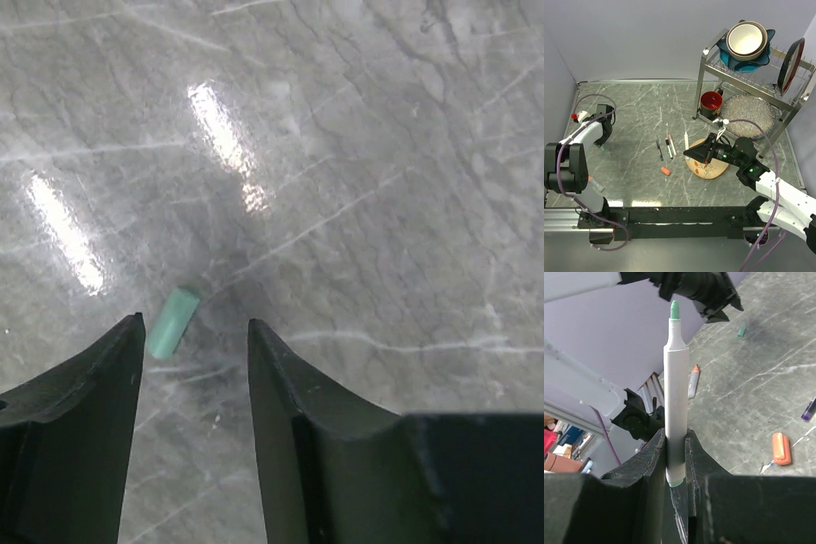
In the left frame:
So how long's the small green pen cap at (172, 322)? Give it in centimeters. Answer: 3 centimeters, roughly.
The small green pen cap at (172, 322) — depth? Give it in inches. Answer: It's 8 inches away.
